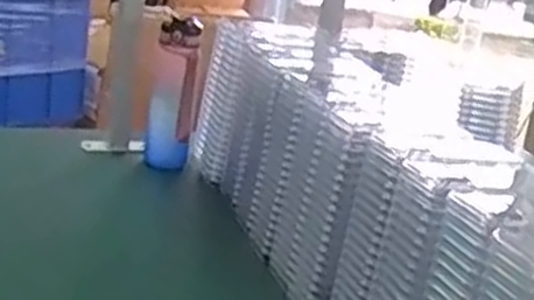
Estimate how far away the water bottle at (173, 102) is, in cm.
134.2
